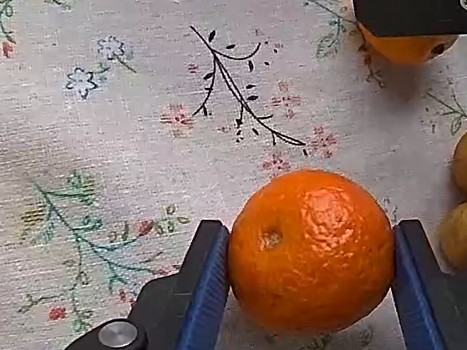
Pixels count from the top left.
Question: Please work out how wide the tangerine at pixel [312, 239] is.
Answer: 0.037 m

